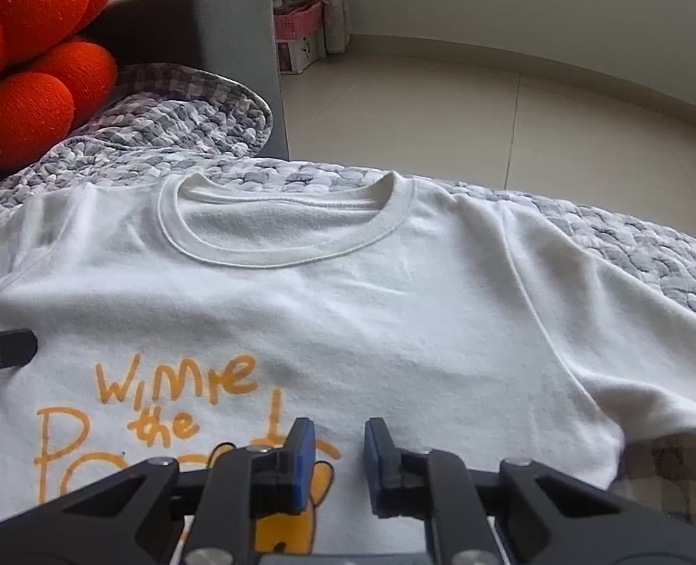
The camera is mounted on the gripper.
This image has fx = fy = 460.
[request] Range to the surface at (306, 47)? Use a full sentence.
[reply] From the lens, the surface at (306, 47) is about 172.8cm away.
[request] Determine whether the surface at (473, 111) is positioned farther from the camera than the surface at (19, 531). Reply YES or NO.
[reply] YES
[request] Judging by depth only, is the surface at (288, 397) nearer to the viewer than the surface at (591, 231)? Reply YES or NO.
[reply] YES
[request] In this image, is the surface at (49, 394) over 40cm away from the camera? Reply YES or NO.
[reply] NO
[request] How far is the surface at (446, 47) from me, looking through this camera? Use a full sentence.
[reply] From the viewpoint of this photo, the surface at (446, 47) is 174.9cm away.
